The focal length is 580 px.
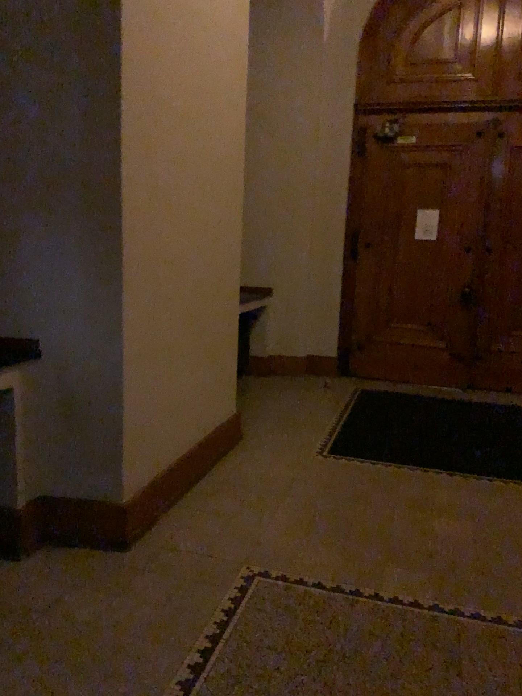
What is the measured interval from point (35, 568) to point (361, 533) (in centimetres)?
151

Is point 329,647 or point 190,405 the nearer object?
point 329,647

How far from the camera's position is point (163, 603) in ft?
7.35

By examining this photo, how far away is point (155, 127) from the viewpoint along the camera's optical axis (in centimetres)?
264

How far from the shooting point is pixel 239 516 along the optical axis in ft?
9.80

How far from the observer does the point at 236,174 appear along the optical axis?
3.87m

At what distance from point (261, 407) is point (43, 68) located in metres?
3.16

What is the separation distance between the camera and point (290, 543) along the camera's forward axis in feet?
8.94

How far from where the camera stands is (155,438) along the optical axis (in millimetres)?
2926

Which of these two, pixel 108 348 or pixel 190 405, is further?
pixel 190 405

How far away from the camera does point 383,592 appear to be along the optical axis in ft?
7.75

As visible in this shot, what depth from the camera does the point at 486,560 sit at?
2.63 meters

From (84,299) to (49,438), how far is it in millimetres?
662

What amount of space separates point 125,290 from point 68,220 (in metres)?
0.38

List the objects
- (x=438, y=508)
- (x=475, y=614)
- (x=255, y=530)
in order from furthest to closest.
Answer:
(x=438, y=508)
(x=255, y=530)
(x=475, y=614)

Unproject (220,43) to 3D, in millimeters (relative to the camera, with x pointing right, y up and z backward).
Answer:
(-232, 1737, -3381)

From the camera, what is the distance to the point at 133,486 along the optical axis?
9.25 feet

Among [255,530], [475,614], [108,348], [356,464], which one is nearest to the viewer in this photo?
[475,614]

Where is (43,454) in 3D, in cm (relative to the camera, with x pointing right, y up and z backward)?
(-99, -52, -264)

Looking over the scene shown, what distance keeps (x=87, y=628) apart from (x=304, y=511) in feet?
4.33

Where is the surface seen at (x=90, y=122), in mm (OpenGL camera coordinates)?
(-711, 911, -2414)

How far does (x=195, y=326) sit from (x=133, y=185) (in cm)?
101

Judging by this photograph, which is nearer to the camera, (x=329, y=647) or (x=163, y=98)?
(x=329, y=647)
